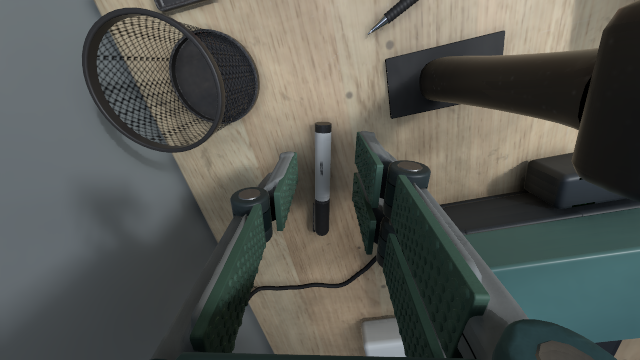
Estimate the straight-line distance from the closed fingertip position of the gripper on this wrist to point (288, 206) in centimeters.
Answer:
3.6

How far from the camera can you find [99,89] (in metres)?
0.152

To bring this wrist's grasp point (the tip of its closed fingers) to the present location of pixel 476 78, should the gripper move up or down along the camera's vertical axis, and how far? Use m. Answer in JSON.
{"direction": "up", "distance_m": 0.066}

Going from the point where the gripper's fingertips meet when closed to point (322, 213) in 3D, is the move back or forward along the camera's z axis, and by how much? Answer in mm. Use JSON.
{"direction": "forward", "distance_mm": 102}

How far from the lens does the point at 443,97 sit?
0.198 meters

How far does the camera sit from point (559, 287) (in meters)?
0.201

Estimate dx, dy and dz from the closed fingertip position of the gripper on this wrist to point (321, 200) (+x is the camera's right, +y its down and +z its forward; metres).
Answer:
(-0.003, 0.023, 0.095)

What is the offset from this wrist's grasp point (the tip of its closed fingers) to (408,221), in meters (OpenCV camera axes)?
(0.030, 0.016, -0.081)

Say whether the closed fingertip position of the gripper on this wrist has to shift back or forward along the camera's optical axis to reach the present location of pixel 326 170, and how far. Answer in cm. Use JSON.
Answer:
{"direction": "forward", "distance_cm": 8.1}

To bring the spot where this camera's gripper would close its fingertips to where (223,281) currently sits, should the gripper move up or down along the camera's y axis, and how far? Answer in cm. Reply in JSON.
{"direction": "down", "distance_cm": 3.3}

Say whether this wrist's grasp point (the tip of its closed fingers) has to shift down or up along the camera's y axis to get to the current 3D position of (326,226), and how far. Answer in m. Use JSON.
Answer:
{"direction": "down", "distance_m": 0.056}

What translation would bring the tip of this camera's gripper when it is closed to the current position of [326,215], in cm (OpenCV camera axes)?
(0.3, 4.1, 10.5)

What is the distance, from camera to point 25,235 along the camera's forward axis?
141 mm

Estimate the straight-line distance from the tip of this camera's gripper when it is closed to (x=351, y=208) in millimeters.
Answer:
129

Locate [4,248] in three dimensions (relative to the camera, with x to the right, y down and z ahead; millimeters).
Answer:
(-172, 37, 131)

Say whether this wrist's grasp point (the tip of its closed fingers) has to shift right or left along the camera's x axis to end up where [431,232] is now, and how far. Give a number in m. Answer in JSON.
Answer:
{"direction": "right", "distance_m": 0.031}

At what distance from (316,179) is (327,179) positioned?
0.012 metres

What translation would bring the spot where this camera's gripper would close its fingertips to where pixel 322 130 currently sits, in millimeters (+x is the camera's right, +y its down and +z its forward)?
(-2, -49, 61)

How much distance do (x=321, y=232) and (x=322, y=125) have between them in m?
0.128
